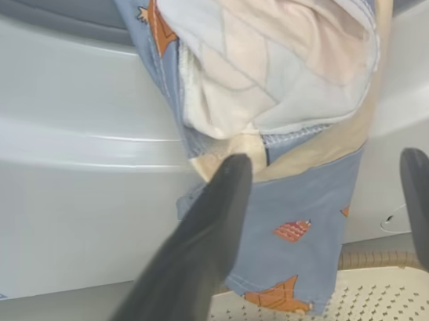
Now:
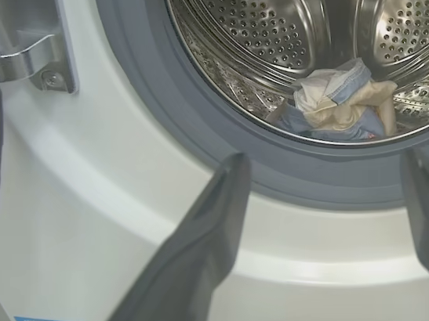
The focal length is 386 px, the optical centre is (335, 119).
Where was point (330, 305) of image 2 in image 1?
hidden
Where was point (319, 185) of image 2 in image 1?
hidden
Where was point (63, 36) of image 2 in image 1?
out of view
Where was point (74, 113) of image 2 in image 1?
out of view
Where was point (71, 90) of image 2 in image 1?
out of view
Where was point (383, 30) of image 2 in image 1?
out of view
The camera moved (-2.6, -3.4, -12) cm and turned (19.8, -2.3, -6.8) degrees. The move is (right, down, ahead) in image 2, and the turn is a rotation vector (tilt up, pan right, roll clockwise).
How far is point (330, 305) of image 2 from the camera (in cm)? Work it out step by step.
Same point in image 1: hidden, so can't triangulate
Estimated depth ≈ 40.7 cm
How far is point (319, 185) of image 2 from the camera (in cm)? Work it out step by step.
Same point in image 1: hidden, so can't triangulate
Estimated depth ≈ 32.8 cm
